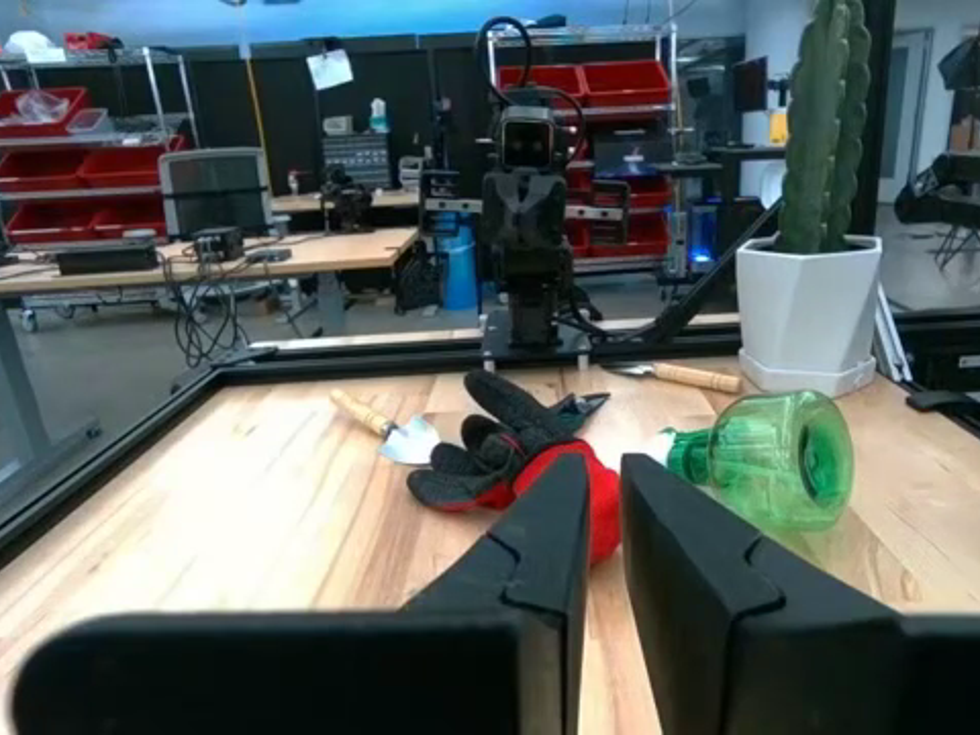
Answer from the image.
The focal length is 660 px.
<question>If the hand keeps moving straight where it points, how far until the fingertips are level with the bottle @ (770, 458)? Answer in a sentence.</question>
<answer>The forward offset of the bottle @ (770, 458) from the gripper's fingertips along the approach axis is 261 mm.</answer>
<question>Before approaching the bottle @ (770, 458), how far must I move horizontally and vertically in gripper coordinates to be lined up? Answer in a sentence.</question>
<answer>Aligning the claw with the bottle @ (770, 458) in the tool frame takes 124 mm to the right and 128 mm down.</answer>
